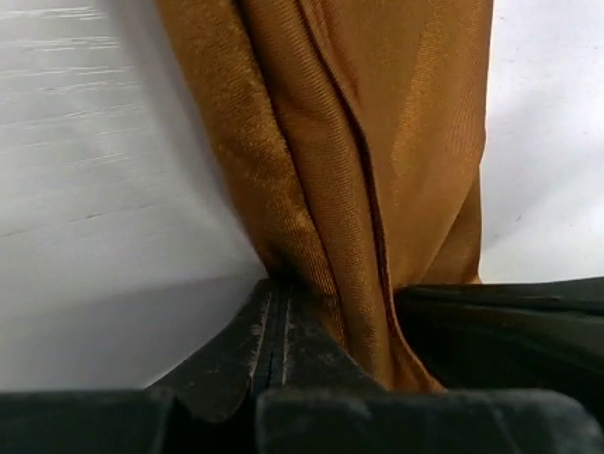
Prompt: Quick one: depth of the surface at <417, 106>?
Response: 141 mm

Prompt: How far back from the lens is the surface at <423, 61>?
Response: 138 mm

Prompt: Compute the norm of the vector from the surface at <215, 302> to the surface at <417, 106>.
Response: 73 mm

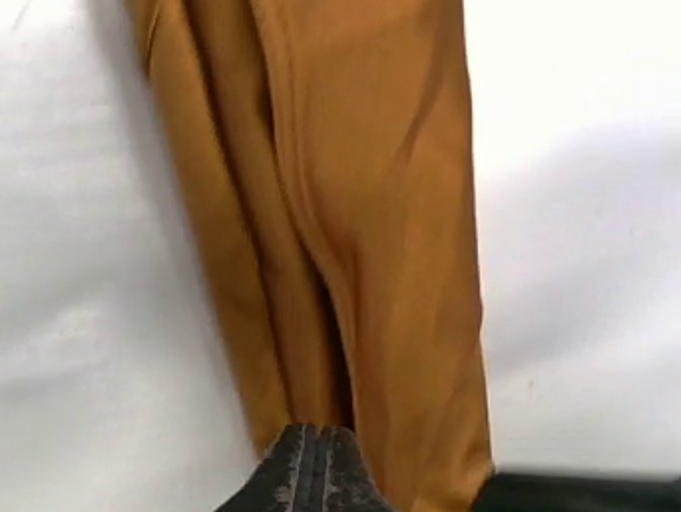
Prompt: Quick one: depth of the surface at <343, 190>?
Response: 215 mm

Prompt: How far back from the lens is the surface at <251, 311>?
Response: 214 mm

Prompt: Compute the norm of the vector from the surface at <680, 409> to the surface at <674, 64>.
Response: 159 mm

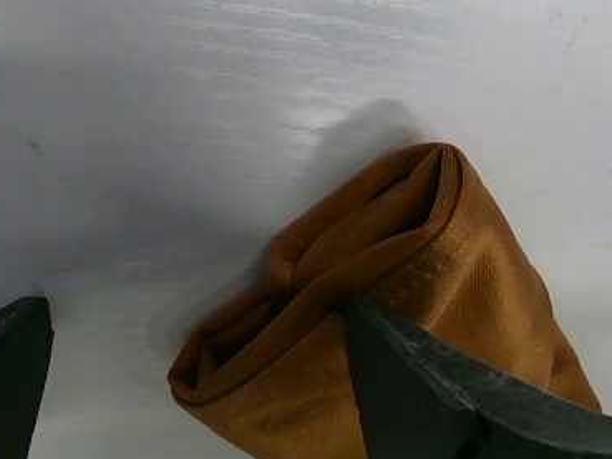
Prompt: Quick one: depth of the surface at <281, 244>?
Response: 158 mm

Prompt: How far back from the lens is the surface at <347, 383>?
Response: 165 mm

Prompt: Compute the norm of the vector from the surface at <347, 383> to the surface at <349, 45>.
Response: 82 mm

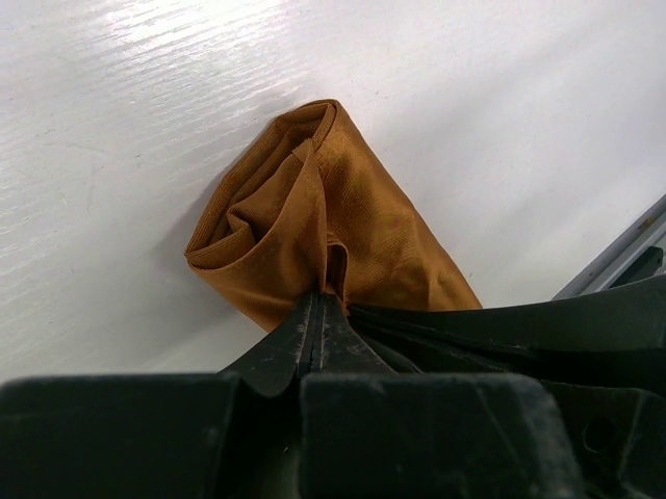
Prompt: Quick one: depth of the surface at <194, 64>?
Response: 136 mm

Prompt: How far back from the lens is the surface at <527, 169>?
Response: 260 mm

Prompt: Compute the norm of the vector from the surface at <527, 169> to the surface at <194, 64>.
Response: 211 mm

